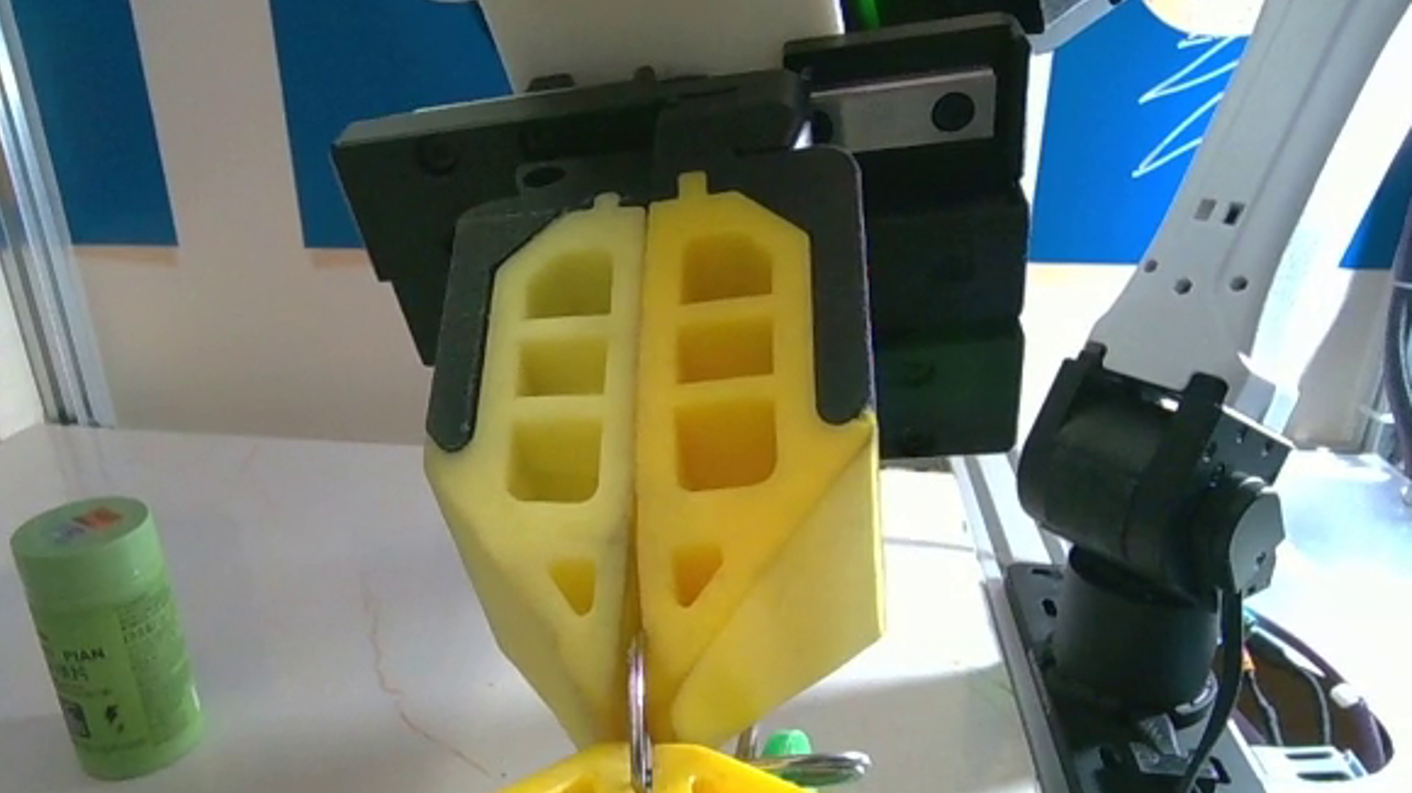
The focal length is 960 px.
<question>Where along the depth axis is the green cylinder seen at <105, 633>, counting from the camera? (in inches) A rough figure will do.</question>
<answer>14 in</answer>
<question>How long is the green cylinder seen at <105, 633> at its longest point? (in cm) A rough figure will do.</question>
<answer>12 cm</answer>
